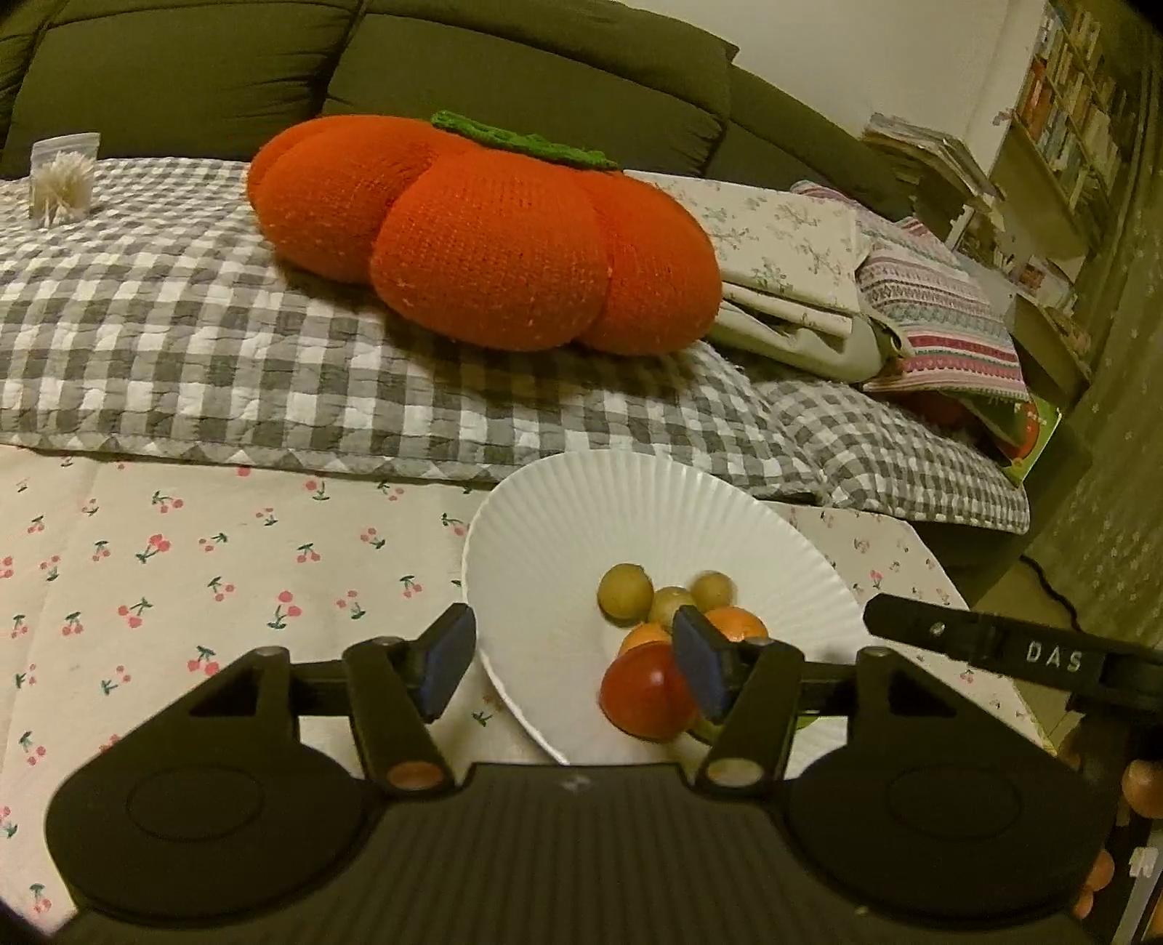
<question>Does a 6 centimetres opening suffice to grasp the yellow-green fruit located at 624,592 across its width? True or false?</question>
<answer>true</answer>
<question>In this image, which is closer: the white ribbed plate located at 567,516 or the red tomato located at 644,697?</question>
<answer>red tomato</answer>
